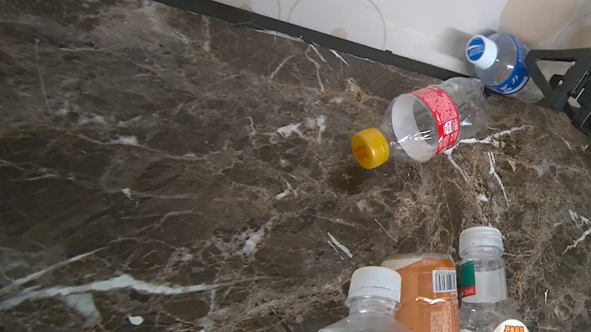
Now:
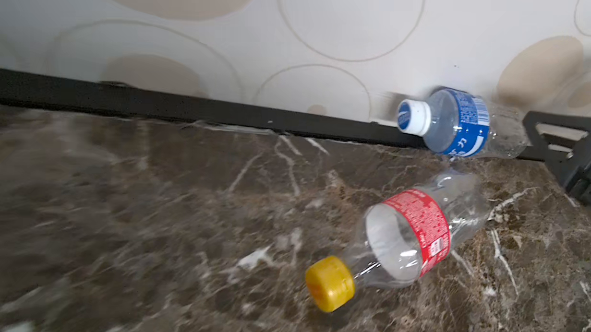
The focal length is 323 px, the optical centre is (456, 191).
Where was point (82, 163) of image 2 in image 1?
[164, 38]
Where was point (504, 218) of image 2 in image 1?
[501, 144]
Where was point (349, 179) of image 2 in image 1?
[365, 87]
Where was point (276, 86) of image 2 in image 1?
[306, 5]
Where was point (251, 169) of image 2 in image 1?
[286, 65]
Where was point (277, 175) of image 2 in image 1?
[307, 73]
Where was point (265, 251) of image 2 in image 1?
[297, 126]
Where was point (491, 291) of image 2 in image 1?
[484, 197]
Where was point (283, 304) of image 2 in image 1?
[311, 166]
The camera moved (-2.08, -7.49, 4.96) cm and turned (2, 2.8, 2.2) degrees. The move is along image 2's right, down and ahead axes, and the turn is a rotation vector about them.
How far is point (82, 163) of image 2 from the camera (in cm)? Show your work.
Same point in image 1: (164, 38)
Lens distortion: small, but non-square pixels can throw off triangulation
Estimated depth ≈ 18.3 cm
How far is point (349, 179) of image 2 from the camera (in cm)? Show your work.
Same point in image 1: (365, 87)
Lens distortion: small, but non-square pixels can throw off triangulation
Estimated depth ≈ 27.9 cm
